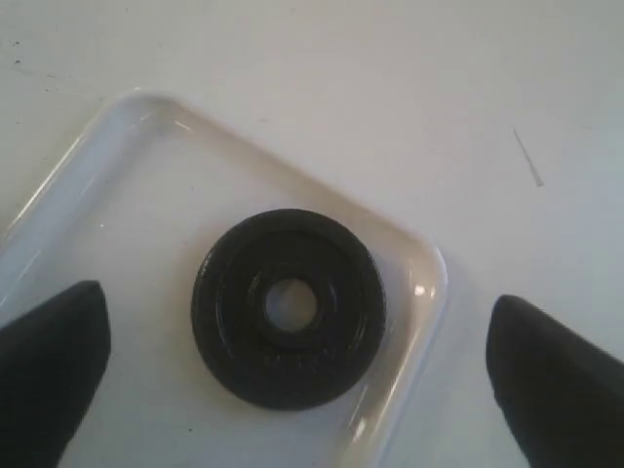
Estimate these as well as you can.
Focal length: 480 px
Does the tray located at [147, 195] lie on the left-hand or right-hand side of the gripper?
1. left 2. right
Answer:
1
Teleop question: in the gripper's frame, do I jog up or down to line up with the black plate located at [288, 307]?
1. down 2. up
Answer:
1
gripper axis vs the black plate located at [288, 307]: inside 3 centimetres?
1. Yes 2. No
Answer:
2
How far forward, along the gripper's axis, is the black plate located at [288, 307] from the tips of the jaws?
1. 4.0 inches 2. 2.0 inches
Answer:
1
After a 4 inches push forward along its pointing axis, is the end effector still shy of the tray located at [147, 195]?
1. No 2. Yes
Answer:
2
